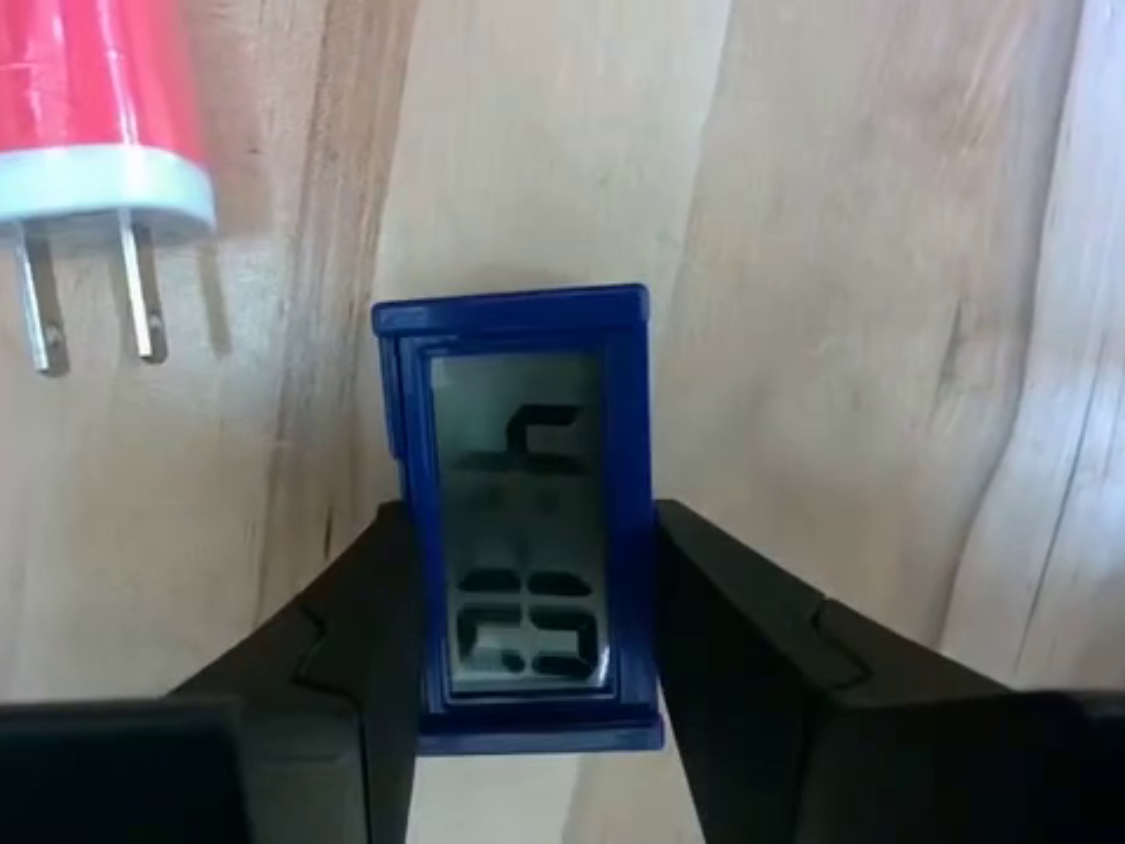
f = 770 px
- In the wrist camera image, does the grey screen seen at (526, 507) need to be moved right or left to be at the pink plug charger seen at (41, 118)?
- Left
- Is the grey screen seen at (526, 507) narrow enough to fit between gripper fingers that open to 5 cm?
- Yes
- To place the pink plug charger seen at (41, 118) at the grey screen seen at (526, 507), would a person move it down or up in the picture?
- Down
